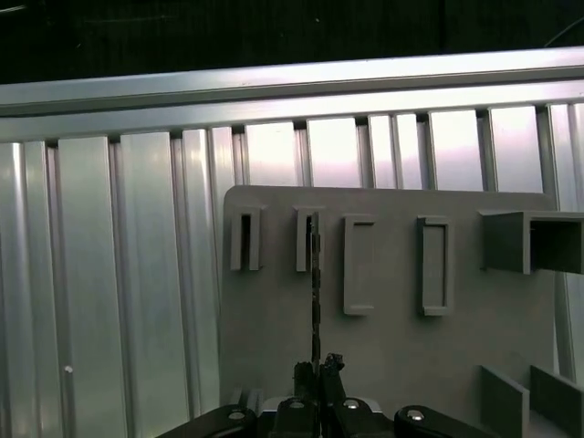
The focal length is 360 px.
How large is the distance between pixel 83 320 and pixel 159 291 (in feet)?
0.167

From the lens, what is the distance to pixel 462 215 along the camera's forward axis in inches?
8.86

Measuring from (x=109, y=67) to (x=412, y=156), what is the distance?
110.5cm

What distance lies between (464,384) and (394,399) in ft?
0.147

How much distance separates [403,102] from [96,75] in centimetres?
110.0

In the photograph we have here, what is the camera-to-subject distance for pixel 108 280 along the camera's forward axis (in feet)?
0.737

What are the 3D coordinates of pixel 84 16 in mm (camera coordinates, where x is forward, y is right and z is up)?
(1051, -607, 609)

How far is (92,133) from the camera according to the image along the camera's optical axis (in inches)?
8.93

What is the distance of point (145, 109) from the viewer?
0.228 m

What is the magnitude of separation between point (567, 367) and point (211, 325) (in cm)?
23.1

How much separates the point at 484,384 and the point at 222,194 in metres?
0.200

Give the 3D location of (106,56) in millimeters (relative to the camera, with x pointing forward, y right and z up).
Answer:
(1053, -543, 494)

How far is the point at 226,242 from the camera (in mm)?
219

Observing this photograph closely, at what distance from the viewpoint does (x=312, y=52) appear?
1.068 m

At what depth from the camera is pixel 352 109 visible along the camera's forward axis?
23.1cm

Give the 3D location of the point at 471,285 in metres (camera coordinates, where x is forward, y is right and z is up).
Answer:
(0.224, 0.112, -0.038)

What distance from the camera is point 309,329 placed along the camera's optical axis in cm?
22.1

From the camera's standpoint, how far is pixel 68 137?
22.7 cm

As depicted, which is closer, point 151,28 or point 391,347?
point 391,347

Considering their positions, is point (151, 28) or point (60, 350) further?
point (151, 28)

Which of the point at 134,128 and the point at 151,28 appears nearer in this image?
the point at 134,128
